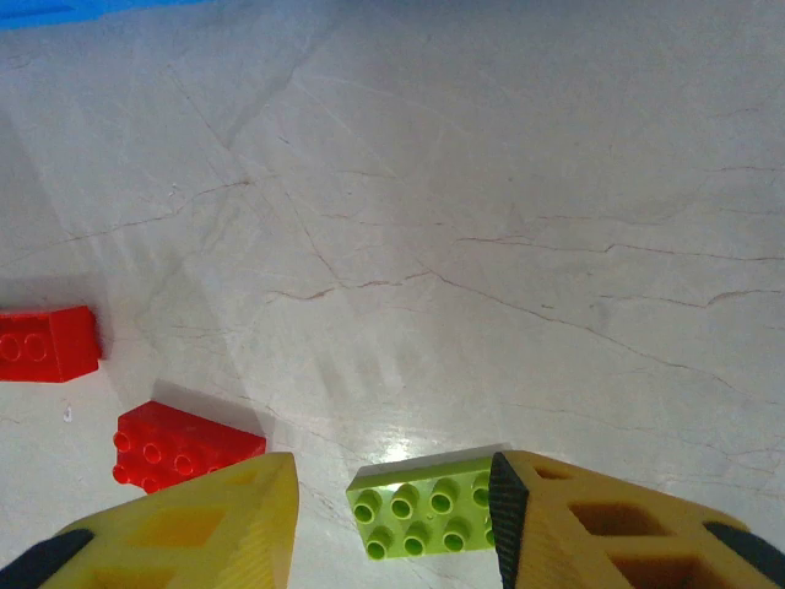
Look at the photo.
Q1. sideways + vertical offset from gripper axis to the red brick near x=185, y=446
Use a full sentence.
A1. To center the red brick near x=185, y=446 on the tool axis, the gripper moves 8.6 centimetres left and 7.2 centimetres down.

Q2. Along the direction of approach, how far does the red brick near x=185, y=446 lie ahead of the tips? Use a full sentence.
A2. Moving straight along its axis, the tool tip reaches the level of the red brick near x=185, y=446 after 8.4 centimetres.

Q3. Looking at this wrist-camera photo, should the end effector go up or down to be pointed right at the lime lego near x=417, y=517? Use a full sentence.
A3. In the camera picture, the vertical way to aim at the lime lego near x=417, y=517 is down.

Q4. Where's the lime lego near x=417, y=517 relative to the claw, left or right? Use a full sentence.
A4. Relative to the gripper, the lime lego near x=417, y=517 is on the right.

